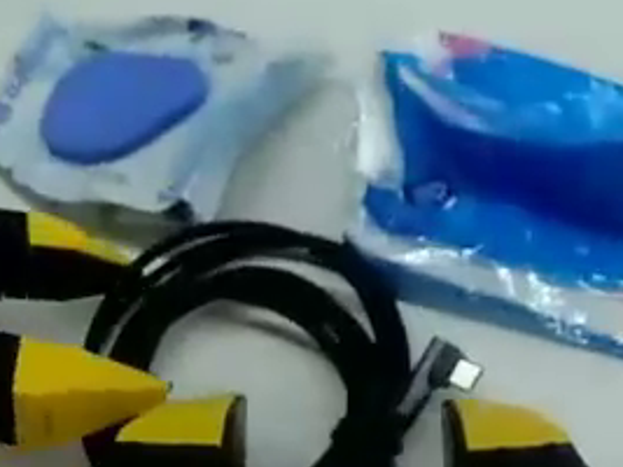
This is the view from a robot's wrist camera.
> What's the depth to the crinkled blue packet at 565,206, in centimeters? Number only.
14.1
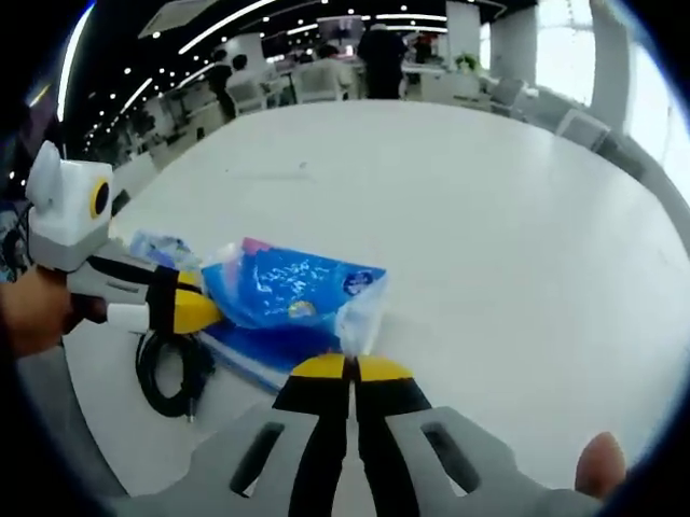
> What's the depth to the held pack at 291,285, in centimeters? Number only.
15.5
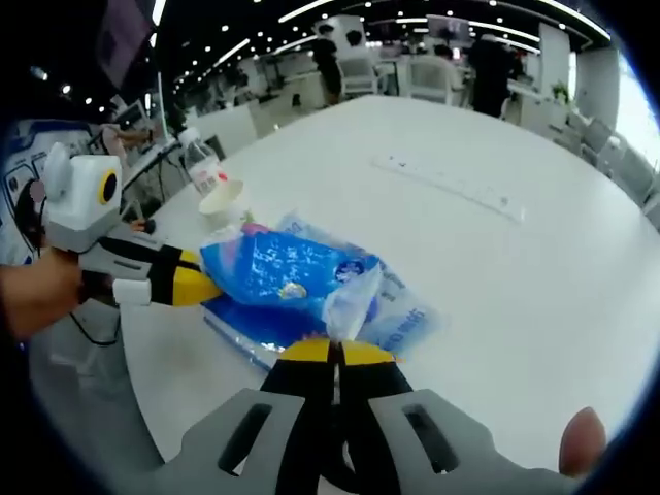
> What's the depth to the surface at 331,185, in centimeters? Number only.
37.0
